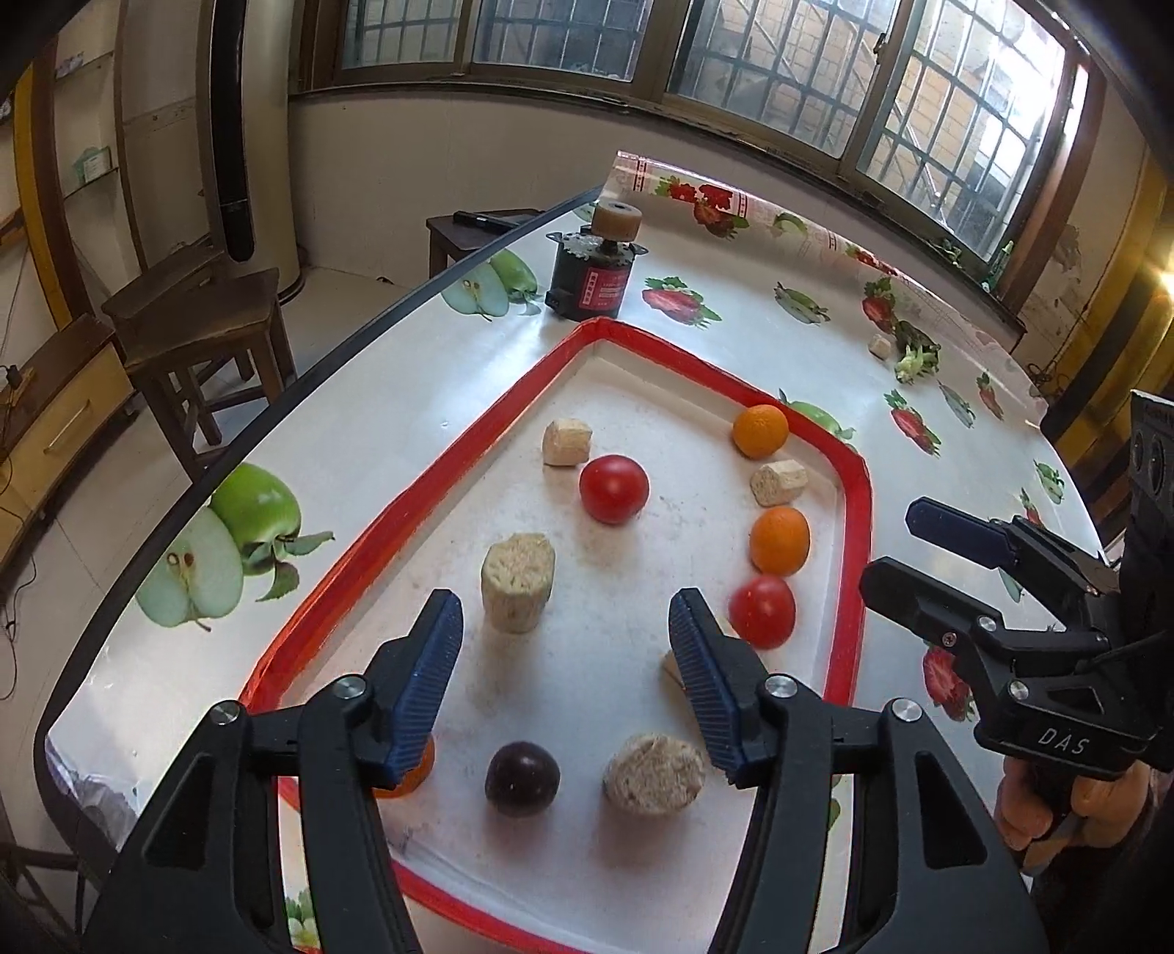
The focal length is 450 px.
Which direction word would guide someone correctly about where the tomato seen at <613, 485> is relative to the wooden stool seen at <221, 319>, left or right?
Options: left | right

right

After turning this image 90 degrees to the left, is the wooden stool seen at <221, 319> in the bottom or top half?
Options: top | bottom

bottom

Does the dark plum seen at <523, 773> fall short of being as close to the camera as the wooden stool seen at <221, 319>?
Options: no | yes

no

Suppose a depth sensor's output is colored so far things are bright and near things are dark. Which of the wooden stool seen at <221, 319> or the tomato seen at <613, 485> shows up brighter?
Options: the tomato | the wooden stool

the wooden stool

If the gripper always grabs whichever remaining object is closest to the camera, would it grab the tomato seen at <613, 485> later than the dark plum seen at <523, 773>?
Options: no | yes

yes

